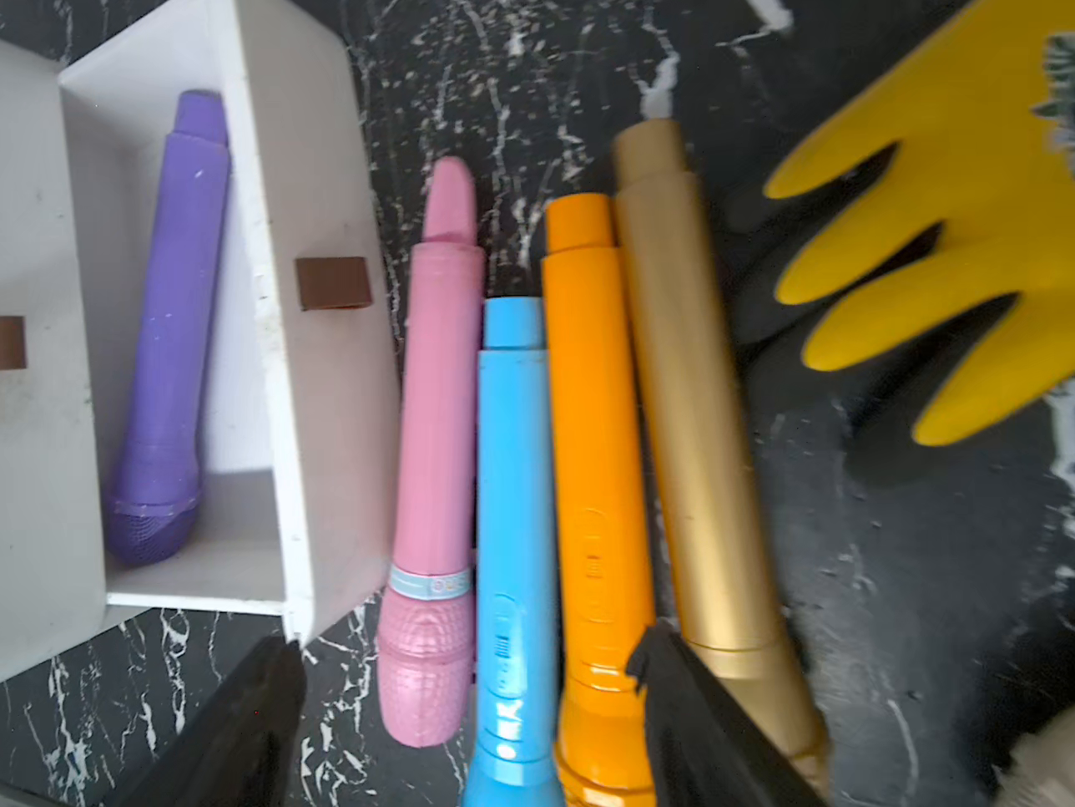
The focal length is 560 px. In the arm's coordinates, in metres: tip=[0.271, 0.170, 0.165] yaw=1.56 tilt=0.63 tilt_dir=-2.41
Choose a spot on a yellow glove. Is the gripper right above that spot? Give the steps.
Yellow glove: pixel (1047, 181)
Going straight down, the gripper lands at: (626, 483)
Gap right in the picture: about 0.115 m
Gap up in the picture: about 0.093 m
Picture right, in the arm's axes = (cos(yaw), sin(yaw)) = (cos(1.56), sin(1.56)) = (0.011, 1.000)
Picture up, in the arm's axes = (-sin(yaw), cos(yaw)) = (-1.000, 0.011)
Move = gap right * picture right + gap up * picture up = 0.115 * (0.011, 1.000) + 0.093 * (-1.000, 0.011) = (-0.092, 0.116) m
New position = tip + move = (0.271, 0.170) + (-0.092, 0.116) = (0.179, 0.286) m
Length of the move = sqrt((-0.092)^2 + 0.116^2) = 0.148 m
Lined up (within 0.02 m)? 0.148 >= 0.02, so no
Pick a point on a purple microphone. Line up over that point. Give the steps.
Purple microphone: pixel (174, 320)
Going straight down, the gripper lands at: (626, 483)
Gap right in the picture: about -0.234 m
Gap up in the picture: about 0.058 m
Picture right, in the arm's axes = (cos(yaw), sin(yaw)) = (cos(1.56), sin(1.56)) = (0.011, 1.000)
Picture up, in the arm's axes = (-sin(yaw), cos(yaw)) = (-1.000, 0.011)
Move = gap right * picture right + gap up * picture up = -0.234 * (0.011, 1.000) + 0.058 * (-1.000, 0.011) = (-0.061, -0.233) m
New position = tip + move = (0.271, 0.170) + (-0.061, -0.233) = (0.210, -0.063) m
Length of the move = sqrt((-0.061)^2 + (-0.233)^2) = 0.241 m
Lined up before the move (within 0.02 m)? 0.241 >= 0.02, so no
